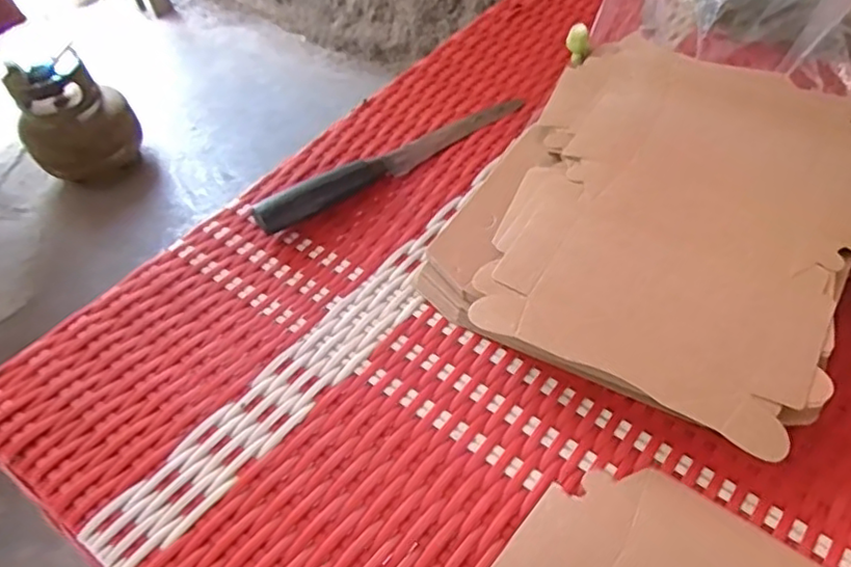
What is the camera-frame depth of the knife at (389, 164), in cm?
53.4
